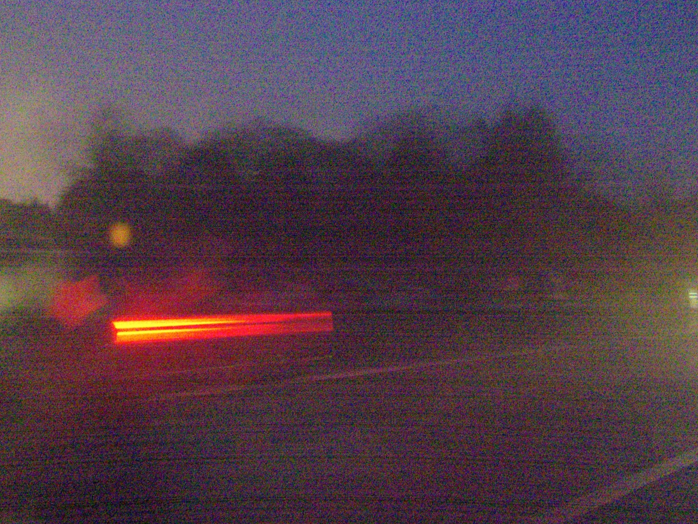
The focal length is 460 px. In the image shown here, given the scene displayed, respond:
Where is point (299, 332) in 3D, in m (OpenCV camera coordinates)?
(-0.42, 0.56, 3.77)

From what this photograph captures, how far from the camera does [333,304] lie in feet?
13.6

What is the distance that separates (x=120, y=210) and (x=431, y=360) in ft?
86.7

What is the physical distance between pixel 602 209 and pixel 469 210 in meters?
18.7

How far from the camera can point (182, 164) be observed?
2862 centimetres

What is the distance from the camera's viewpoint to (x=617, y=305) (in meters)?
21.9

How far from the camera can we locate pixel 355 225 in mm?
24751

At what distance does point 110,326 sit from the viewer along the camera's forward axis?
3086 millimetres

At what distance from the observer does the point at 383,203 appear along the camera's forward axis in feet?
85.8

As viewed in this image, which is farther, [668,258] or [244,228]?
[668,258]

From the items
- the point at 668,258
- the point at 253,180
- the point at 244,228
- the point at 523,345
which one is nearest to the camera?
the point at 523,345

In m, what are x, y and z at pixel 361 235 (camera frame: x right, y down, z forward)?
(0.58, -1.29, 23.24)

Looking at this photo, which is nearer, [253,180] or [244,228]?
[244,228]

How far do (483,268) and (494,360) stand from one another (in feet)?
55.0

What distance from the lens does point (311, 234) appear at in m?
23.7

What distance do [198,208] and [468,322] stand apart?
16072 mm

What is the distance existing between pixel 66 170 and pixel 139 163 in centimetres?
600

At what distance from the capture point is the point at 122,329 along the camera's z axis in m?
3.05

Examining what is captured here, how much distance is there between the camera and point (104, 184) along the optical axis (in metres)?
36.3

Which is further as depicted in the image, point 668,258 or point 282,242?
point 668,258

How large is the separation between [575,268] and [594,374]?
22354 millimetres

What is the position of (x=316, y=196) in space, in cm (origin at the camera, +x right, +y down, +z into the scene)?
(-186, -359, 2587)

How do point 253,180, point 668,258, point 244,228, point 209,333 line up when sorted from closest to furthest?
point 209,333 < point 244,228 < point 253,180 < point 668,258
